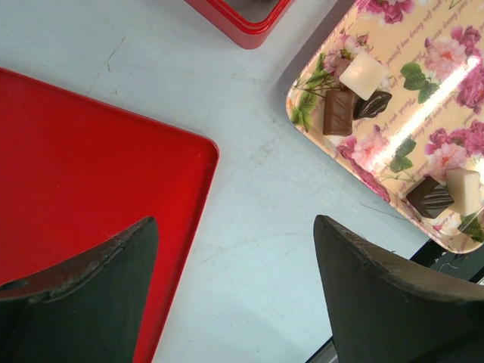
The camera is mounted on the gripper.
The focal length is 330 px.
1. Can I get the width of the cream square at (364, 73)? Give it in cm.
Around 2.8 cm, I'd say.
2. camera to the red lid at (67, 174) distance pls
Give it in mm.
It's roughly 276 mm from the lens.
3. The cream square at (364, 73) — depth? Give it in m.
Depth: 0.241 m.
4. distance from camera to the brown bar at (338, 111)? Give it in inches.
That's 9.8 in.
